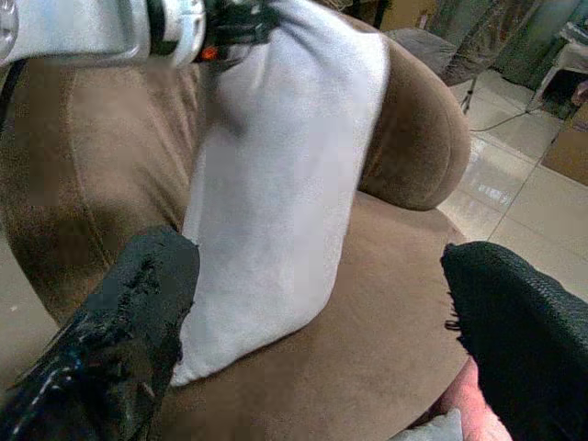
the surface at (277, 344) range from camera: 55.3 centimetres
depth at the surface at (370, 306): 62.4 centimetres
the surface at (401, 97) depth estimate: 78.1 centimetres
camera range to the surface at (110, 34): 22.6 centimetres
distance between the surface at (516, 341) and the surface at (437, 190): 82.4 centimetres
